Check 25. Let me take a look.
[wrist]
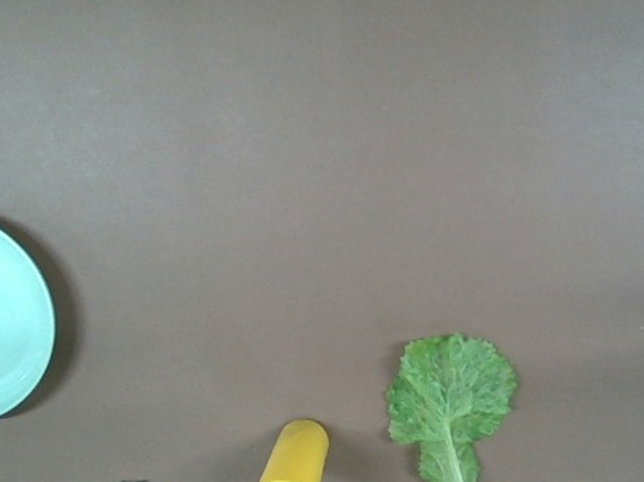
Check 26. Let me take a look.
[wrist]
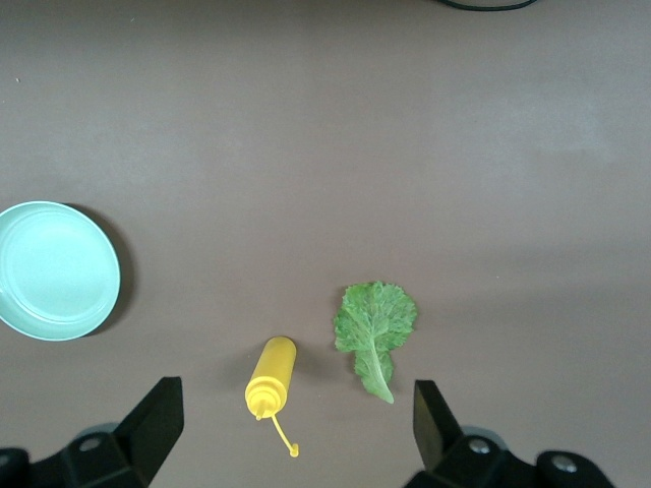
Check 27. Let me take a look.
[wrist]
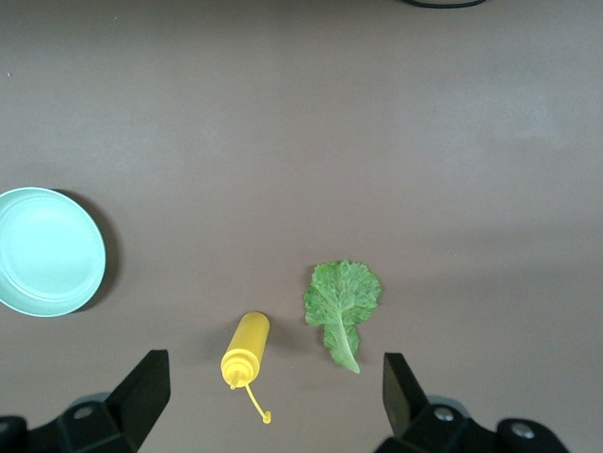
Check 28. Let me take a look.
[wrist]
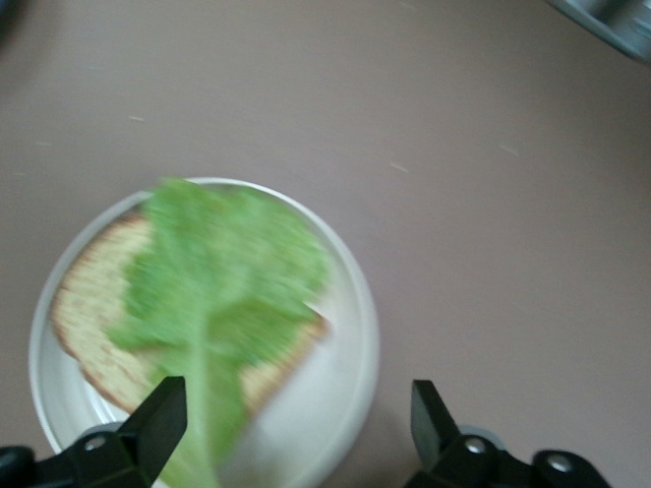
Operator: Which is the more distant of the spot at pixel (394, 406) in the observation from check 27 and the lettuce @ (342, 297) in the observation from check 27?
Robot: The lettuce @ (342, 297) in the observation from check 27
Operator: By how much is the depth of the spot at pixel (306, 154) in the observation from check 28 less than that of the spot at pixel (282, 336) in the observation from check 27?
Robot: 11.6 inches
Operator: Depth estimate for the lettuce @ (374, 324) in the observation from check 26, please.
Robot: ~21.7 inches
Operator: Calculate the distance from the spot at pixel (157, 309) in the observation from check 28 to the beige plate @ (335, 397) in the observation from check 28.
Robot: ~4.6 inches
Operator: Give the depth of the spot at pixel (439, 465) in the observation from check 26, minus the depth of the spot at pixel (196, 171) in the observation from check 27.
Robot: -17.6 inches
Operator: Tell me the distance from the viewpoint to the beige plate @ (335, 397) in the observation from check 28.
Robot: ~9.4 inches
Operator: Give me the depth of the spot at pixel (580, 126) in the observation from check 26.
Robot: ~20.8 inches
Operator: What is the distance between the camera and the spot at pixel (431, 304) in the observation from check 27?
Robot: ~22.5 inches
